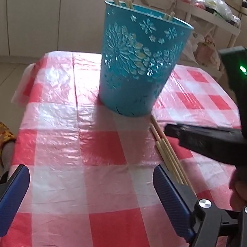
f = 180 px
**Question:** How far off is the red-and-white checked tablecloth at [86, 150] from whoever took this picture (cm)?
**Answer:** 21.5 centimetres or so.

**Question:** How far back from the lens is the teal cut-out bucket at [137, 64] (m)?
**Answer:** 0.218 metres or so.

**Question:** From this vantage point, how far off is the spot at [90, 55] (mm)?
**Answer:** 413 millimetres or so.

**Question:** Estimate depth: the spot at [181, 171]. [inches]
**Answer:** It's roughly 9.0 inches from the lens.

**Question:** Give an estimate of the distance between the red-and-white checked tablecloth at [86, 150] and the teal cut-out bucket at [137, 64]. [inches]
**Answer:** Roughly 5.0 inches in a straight line.

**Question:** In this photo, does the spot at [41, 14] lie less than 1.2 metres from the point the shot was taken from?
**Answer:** Yes

